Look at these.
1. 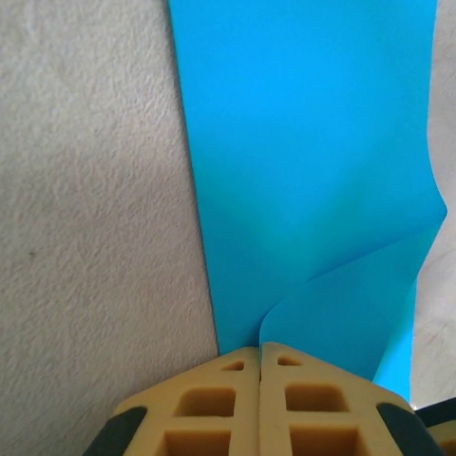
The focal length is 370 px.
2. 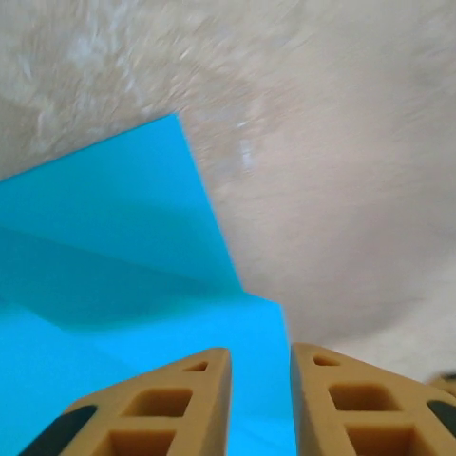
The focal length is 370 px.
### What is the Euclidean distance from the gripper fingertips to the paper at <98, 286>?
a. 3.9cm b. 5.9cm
b

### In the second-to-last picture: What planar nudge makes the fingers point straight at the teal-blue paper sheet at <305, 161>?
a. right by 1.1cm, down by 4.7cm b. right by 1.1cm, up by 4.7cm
b

